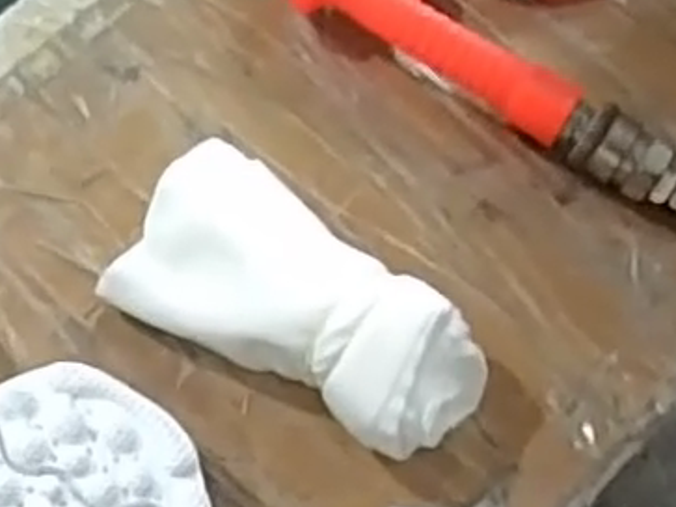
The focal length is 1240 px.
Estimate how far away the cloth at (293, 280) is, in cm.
39.1
